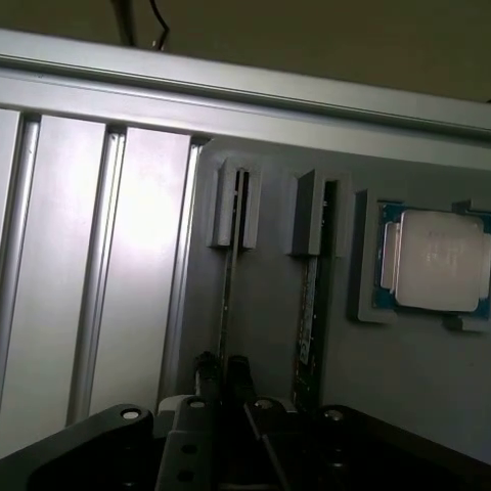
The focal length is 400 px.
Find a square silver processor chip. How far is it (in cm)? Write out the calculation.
Pixel: (438, 251)
Edges: (433, 309), (439, 212)
Span in the image = √((439 - 433)² + (309 - 212)²) = 97 px
Actual span ≈ 4.2 cm
Depth = focal length · actual span / span in the image = 400 · 4.2 / 97 = 17.3 cm
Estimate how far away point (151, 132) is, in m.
0.188
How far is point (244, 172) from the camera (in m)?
0.163
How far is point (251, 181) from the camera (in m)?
0.163
